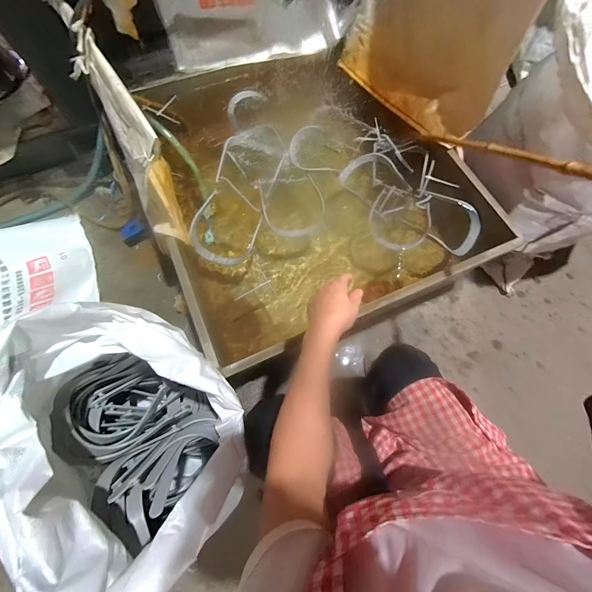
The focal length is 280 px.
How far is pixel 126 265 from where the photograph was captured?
99.6 centimetres

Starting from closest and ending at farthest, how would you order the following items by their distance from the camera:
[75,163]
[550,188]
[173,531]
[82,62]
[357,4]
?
1. [173,531]
2. [82,62]
3. [550,188]
4. [357,4]
5. [75,163]

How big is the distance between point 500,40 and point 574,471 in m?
1.125

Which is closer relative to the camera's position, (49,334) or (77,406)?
(49,334)

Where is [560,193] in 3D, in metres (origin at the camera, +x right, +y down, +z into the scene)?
(0.628, -0.243, 0.669)

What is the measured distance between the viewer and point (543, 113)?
2.122ft

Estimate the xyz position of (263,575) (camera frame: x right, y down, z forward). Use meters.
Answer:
(-0.026, 0.225, 0.228)

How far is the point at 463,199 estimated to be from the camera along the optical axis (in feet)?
2.628

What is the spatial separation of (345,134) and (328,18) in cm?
35.7

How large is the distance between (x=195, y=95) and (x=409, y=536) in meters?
1.178

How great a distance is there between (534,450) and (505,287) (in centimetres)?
48.6

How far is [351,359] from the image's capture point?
0.861 m

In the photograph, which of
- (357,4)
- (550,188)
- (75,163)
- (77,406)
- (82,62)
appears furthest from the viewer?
(75,163)

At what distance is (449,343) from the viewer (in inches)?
35.65

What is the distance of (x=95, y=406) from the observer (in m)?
0.558

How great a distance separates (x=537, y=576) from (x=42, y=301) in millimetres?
1168

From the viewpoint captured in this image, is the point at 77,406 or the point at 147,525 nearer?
the point at 147,525

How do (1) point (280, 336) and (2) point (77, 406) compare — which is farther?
(1) point (280, 336)

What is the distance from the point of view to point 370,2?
83.7 cm

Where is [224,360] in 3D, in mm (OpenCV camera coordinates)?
(-197, 180, 780)

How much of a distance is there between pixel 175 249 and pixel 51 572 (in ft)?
1.845

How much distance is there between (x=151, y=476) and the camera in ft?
1.528

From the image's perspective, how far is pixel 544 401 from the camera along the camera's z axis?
2.690 ft
